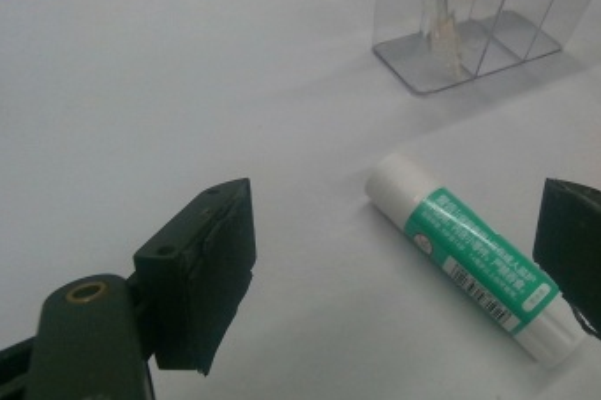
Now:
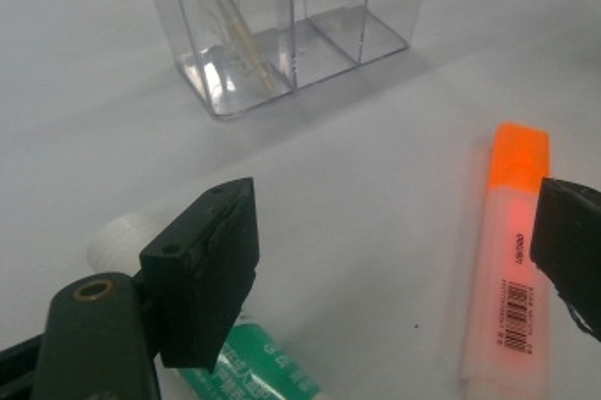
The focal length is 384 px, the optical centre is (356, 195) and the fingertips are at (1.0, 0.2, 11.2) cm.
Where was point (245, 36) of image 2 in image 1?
[450, 30]
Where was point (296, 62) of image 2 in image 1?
[473, 56]
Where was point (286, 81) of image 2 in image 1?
[467, 70]
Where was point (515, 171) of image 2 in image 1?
out of view
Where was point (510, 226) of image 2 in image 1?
out of view
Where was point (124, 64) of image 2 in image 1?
[329, 47]
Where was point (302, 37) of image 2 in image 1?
[473, 36]
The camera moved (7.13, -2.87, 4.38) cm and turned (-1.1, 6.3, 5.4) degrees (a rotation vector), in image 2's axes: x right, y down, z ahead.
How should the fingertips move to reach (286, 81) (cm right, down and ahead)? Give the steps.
Match in image 1: (467, 70)
Lens distortion: small
With the camera's turn undone = (467, 70) rotated by (1.1, -6.3, -5.4) degrees = (411, 57)
Parallax in x = 411 - 286 = 125 px
Pixels from centre = 411 - 356 = 55 px
Depth = (focal length * move right - pixels from centre * move ahead) / parallax = (384 * 7.13 - 55 * 4.38) / 125 = (2737.92 - 240.9) / 125 = 2497.02 / 125 = 20.0 cm
Right of the camera = (x - centre x) * depth / focal length = (286 - 356) * 20.0 / 384 = -3.6 cm
Down from the camera = (y - centre y) * depth / focal length = (81 - 195) * 20.0 / 384 = -5.9 cm
Offset = (right, down, depth) - fingertips = (-3.6, -5.9, 20.0) - (1.0, 0.2, 11.2) = (-4.6, -6.1, 8.8) cm
Between the fingers? no
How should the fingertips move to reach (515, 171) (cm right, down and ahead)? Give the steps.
Match in image 1: out of view, so can't triangulate
Depth ≈ 15.9 cm
Right of the camera = (x - centre x) * depth / focal length = (515 - 356) * 15.9 / 384 = 6.6 cm
Down from the camera = (y - centre y) * depth / focal length = (171 - 195) * 15.9 / 384 = -1.0 cm
Offset = (right, down, depth) - fingertips = (6.6, -1.0, 15.9) - (1.0, 0.2, 11.2) = (5.6, -1.2, 4.7) cm
Between the fingers? no
